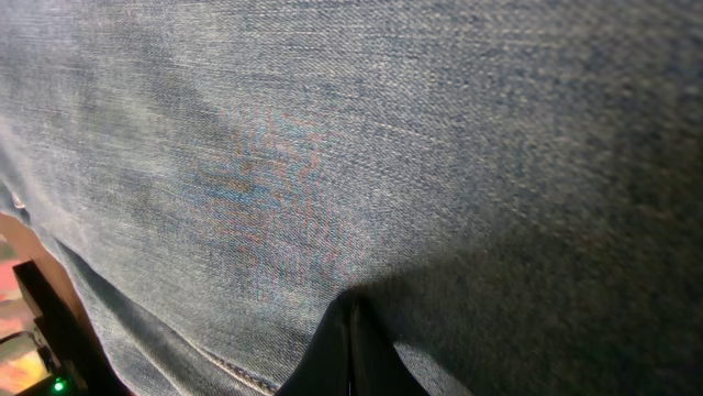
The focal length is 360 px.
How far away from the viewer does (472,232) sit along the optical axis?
72 millimetres

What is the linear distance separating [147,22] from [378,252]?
99 mm

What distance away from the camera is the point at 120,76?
4.92 inches

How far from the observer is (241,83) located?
3.80 inches

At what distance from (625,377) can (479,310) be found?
2.6cm

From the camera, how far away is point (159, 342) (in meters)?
0.165

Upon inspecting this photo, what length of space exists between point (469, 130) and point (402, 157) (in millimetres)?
16

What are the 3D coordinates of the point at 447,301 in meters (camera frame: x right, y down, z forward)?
(0.022, 0.023, 0.078)

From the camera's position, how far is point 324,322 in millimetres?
78

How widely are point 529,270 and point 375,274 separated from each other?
0.035 m

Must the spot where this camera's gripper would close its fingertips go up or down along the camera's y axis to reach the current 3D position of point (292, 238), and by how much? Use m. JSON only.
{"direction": "up", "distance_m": 0.023}

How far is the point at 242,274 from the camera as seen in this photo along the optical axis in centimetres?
11.6

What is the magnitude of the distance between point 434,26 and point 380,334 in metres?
0.061

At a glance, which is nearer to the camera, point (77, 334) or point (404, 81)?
point (404, 81)

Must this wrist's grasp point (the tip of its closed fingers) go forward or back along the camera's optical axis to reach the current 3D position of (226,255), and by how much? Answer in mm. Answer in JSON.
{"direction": "forward", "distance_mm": 24}

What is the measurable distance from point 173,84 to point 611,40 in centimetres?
11.2

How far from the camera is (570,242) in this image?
2.43 inches

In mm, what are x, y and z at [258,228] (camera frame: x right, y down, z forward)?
(-27, 10, 107)

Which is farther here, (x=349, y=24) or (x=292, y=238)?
(x=292, y=238)

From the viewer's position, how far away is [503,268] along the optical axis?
0.070 meters

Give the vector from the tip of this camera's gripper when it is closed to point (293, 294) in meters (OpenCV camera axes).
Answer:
(-0.016, -0.006, 0.010)

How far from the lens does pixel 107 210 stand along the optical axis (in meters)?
0.157

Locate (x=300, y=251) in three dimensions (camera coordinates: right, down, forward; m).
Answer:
(-0.013, 0.015, 0.100)

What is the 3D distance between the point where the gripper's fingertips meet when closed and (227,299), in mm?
51

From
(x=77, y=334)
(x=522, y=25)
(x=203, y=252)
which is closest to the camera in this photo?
(x=522, y=25)

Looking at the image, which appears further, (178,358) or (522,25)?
(178,358)

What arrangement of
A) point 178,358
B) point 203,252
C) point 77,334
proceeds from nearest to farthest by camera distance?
point 203,252 → point 178,358 → point 77,334
